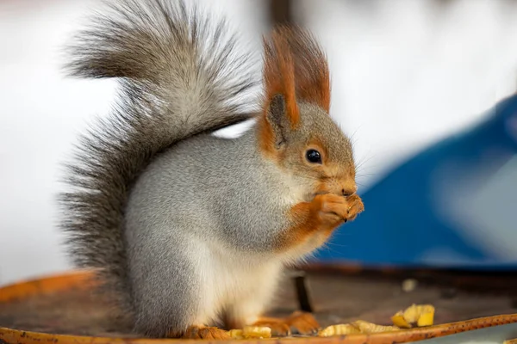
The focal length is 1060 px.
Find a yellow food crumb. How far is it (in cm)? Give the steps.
Location: (355, 328)
Endpoints: (318, 333), (398, 328)
Apparent size = √((398 − 318)² + (333 − 328)²) = 80 px
Real size ≈ 4.1 cm
Distance from the camera = focal length × real size ÷ apparent size = 1060 × 4.1 ÷ 80 = 54.3 cm
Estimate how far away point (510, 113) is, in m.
0.675
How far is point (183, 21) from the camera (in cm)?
57.1
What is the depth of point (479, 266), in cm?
70.0
